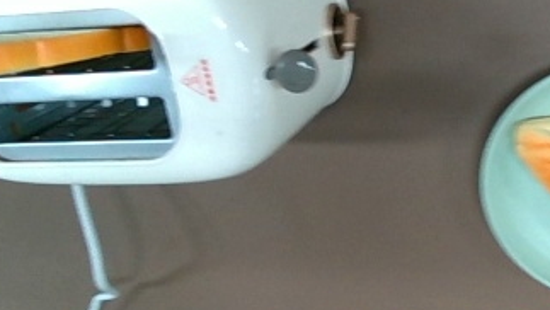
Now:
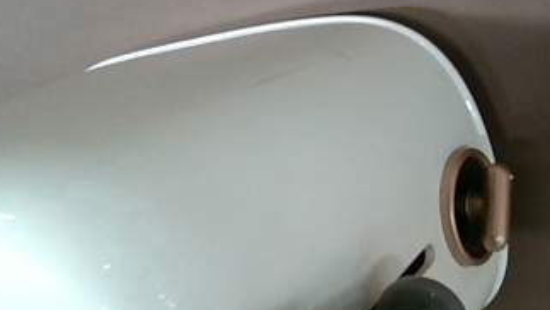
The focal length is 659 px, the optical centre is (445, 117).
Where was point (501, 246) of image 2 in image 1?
[351, 49]
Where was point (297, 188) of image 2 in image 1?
out of view
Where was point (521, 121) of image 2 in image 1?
[361, 0]
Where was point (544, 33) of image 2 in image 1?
out of view
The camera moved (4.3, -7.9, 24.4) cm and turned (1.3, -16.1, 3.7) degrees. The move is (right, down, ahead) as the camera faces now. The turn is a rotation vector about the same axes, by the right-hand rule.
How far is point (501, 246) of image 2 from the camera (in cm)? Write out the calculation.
Match in image 1: (351, 49)
Lens distortion: small
Corrected for the turn = (351, 49) rotated by (-1.3, 16.1, -3.7) degrees = (534, 64)
Disparity in y = 64 - 246 = -182 px
Pixels from centre = 64 - 117 = -53 px
Depth = (focal length × move down - pixels from centre × move ahead) / disparity = (659 × (-7.9) - (-53) × 24.4) / (-182) = (-5206.1 - (-1293.2)) / (-182) = -3912.9 / (-182) = 21.5 cm
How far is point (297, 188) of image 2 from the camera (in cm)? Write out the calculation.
Match in image 1: out of view, so can't triangulate
Estimated depth ≈ 16.3 cm
